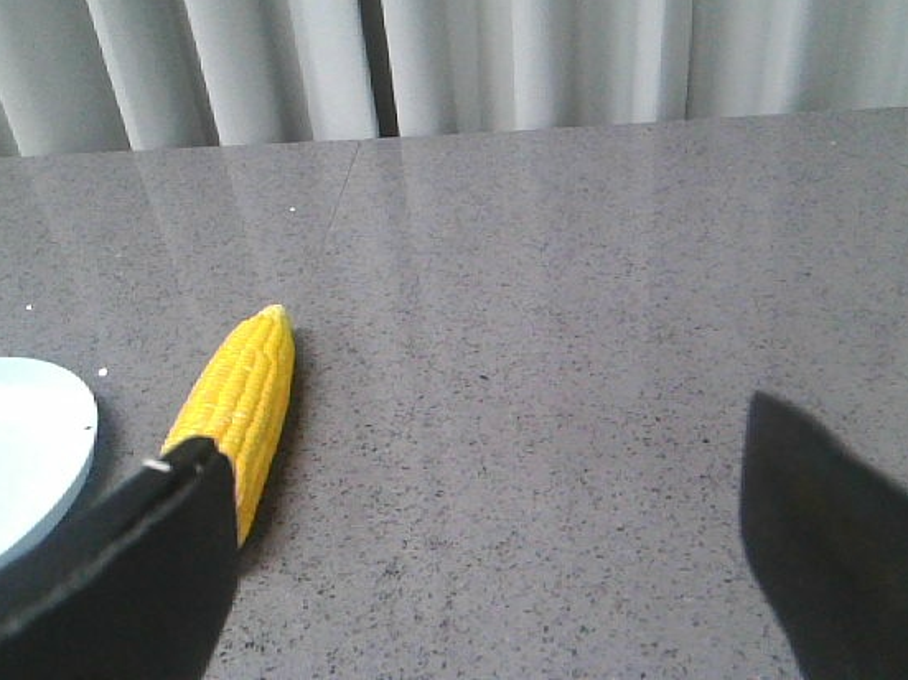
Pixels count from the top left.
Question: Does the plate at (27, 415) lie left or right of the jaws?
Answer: left

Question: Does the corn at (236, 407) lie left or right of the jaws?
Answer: left

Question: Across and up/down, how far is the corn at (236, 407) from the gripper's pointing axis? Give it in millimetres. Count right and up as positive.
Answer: [-120, -129]

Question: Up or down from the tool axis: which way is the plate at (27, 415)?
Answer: down

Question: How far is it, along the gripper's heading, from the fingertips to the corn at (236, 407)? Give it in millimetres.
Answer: 242

